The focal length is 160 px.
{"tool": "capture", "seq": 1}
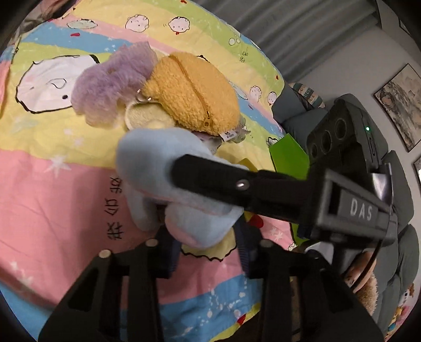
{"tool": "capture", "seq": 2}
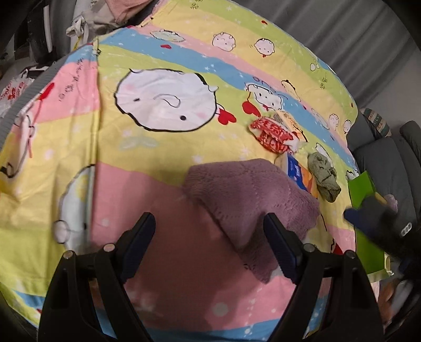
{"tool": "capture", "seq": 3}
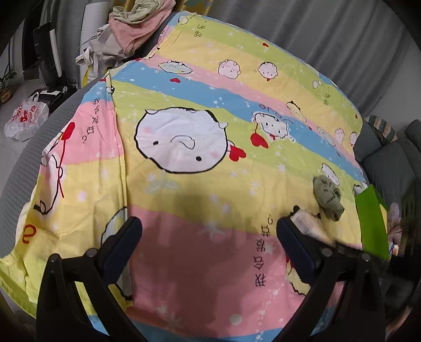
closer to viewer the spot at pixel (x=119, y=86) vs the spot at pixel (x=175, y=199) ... the spot at pixel (x=175, y=199)
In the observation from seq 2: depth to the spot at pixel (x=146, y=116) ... 16.1 centimeters
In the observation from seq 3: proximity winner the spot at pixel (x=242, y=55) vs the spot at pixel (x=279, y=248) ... the spot at pixel (x=279, y=248)
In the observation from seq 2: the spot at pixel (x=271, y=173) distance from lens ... 13.2 centimeters
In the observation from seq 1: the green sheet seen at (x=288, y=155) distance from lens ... 35.4 centimeters
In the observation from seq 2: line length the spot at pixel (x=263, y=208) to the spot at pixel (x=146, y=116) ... 15.0 centimeters
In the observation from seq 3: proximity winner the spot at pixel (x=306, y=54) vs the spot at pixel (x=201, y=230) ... the spot at pixel (x=201, y=230)
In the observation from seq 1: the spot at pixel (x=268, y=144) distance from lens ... 43.8 centimeters
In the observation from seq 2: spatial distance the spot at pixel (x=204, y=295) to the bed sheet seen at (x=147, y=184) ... 10.1 centimeters
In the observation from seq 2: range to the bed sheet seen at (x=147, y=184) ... 12.8 centimeters
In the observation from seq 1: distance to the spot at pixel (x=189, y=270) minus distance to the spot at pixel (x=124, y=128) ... -4.2 centimeters
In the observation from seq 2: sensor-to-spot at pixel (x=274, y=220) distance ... 9.9 centimeters
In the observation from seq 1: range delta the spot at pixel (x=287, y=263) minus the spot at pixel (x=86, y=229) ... -2.5 centimeters
